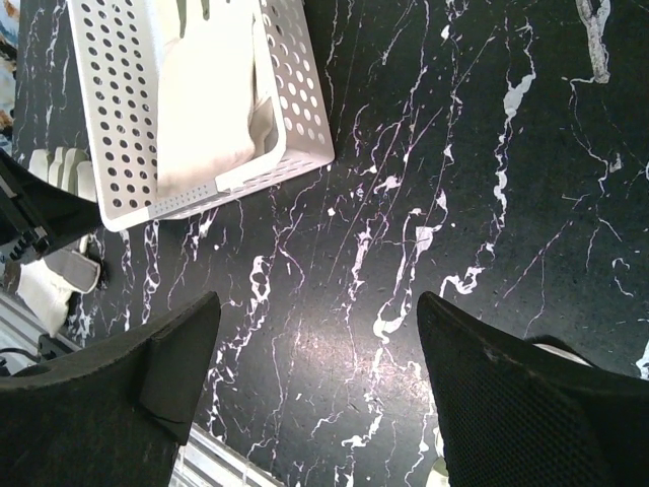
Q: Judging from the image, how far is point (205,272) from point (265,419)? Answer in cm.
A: Roughly 15.6 cm
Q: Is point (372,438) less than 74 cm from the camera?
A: Yes
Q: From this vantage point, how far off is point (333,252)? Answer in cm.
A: Roughly 32.9 cm
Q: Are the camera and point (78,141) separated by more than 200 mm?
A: Yes
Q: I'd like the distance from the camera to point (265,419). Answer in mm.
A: Roughly 376 mm
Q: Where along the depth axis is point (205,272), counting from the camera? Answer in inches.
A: Roughly 16.1 in
